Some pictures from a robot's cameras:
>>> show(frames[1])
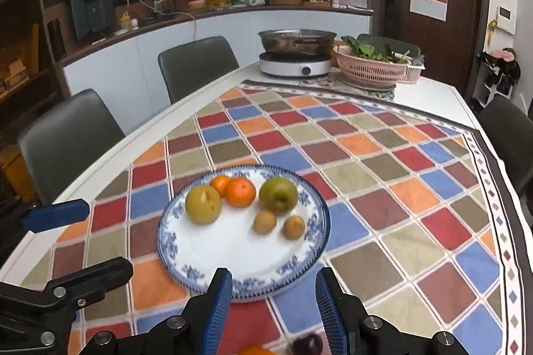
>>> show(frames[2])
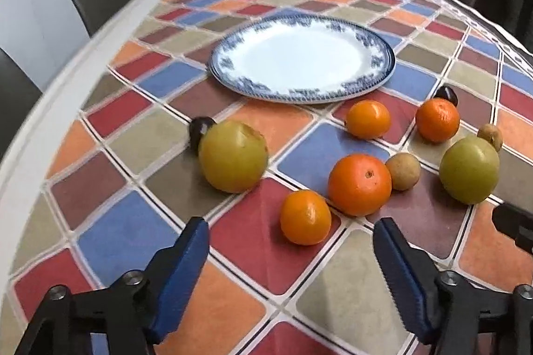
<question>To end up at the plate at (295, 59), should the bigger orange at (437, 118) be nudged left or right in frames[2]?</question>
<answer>Left</answer>
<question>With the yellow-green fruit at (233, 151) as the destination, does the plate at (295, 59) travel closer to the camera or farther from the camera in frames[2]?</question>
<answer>Closer</answer>
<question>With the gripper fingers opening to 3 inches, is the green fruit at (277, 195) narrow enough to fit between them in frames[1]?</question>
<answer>Yes</answer>
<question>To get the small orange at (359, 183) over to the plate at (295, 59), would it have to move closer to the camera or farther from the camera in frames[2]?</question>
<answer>Farther</answer>
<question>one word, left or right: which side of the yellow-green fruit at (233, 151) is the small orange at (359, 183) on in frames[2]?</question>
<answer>Right</answer>
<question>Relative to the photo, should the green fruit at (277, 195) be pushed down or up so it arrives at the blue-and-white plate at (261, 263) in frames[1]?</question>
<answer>Down</answer>
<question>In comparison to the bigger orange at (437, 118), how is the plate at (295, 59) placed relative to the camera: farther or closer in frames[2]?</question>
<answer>Farther</answer>
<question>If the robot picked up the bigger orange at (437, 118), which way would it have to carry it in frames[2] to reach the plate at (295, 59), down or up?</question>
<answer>Up</answer>
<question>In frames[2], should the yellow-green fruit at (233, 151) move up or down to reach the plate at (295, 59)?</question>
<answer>Up</answer>
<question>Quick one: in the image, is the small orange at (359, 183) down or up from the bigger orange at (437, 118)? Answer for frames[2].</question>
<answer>Down</answer>
